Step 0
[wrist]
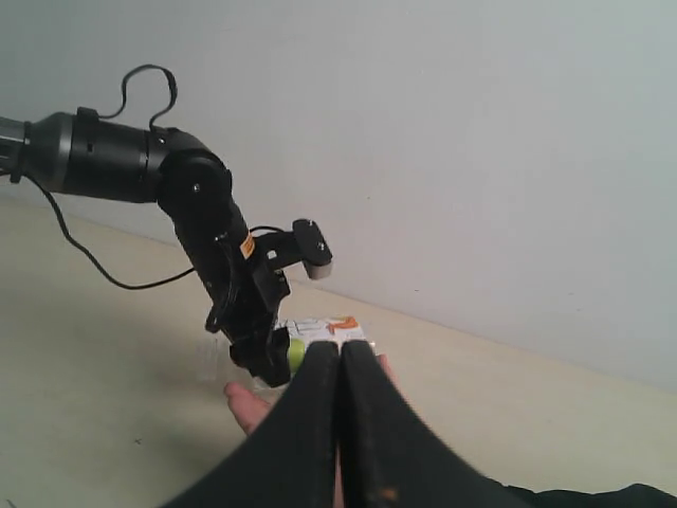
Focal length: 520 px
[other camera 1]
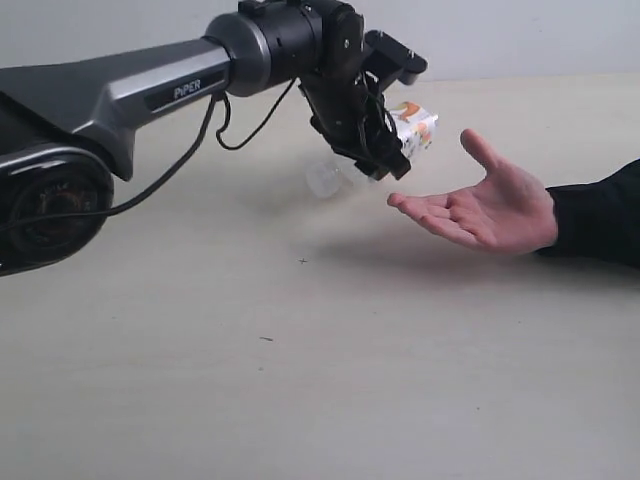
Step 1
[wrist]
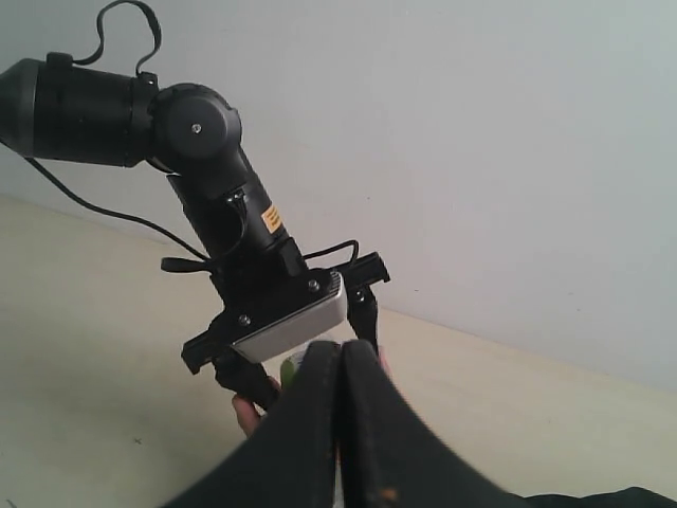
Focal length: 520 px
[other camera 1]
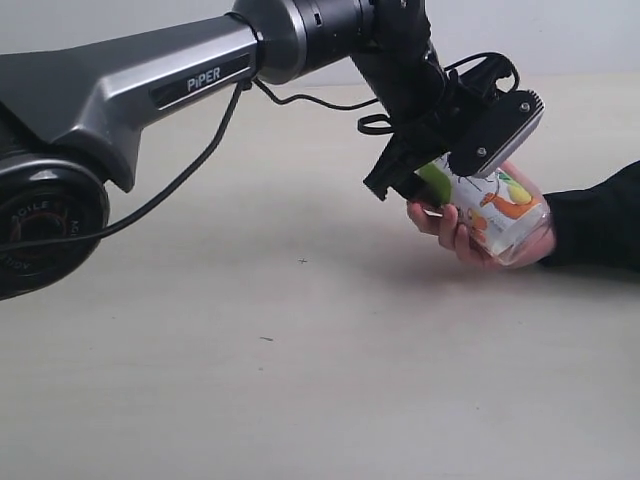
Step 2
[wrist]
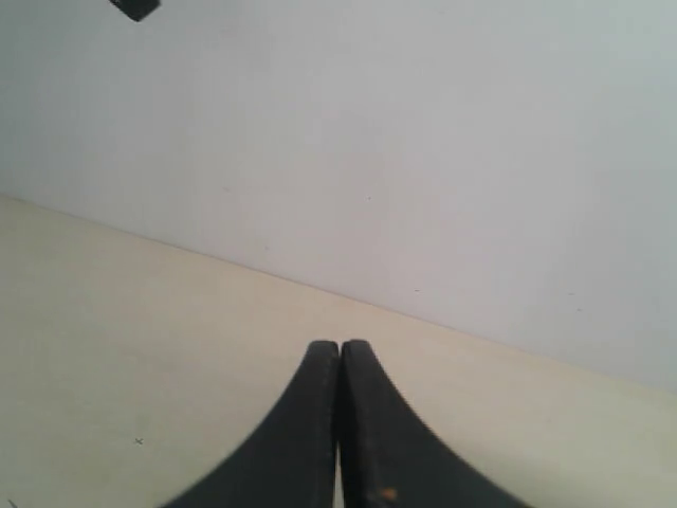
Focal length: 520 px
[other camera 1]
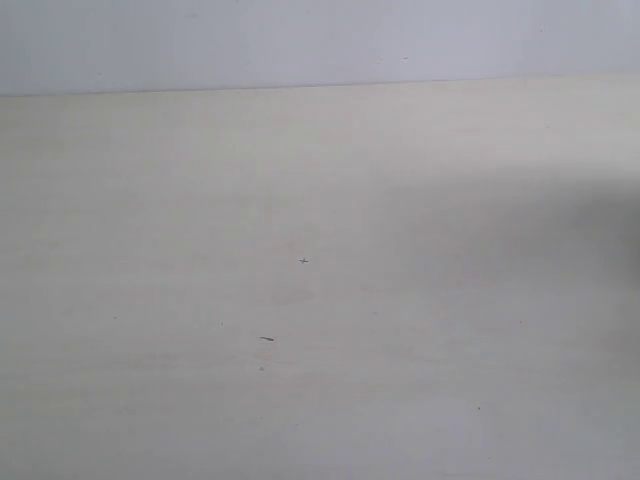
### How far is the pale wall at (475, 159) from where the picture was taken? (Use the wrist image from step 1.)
The pale wall at (475, 159) sits about 666 millimeters away.

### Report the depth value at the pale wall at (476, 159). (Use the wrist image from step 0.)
It's 666 millimeters away.

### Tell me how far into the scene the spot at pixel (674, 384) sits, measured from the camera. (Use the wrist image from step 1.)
Roughly 677 millimeters from the viewpoint.

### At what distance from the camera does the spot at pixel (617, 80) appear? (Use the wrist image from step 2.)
Around 586 millimeters.

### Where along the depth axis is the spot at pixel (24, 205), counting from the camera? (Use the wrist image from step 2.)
Depth: 941 millimeters.

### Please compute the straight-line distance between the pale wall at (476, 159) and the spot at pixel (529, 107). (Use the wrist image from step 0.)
Roughly 86 millimeters in a straight line.

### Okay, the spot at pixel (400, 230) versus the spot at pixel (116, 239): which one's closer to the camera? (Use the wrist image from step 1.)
the spot at pixel (400, 230)

